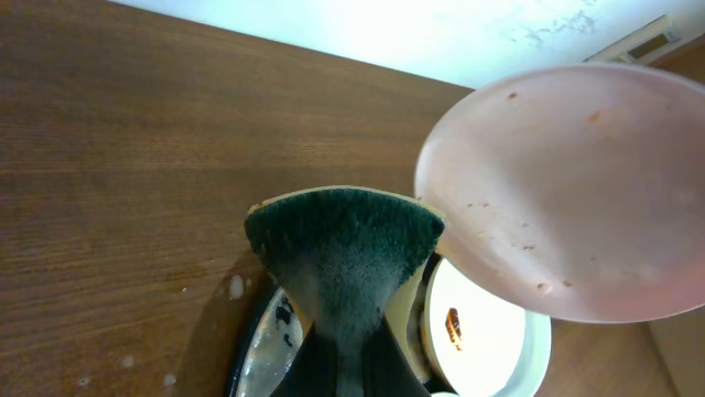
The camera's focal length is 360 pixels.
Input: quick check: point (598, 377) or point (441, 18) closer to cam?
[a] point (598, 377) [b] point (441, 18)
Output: b
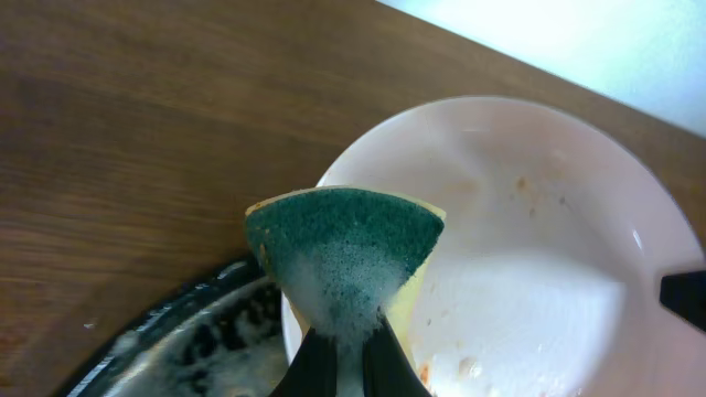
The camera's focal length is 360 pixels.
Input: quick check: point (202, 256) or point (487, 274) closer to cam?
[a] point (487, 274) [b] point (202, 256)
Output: a
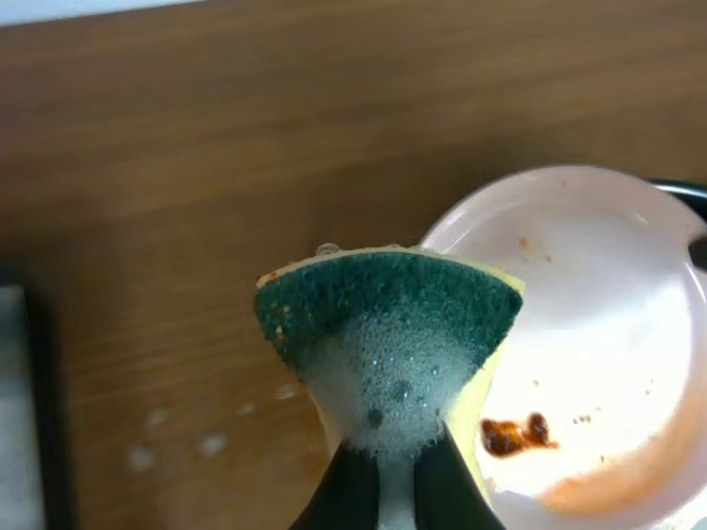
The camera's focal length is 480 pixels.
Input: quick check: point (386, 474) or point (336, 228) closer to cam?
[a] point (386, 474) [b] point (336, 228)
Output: a
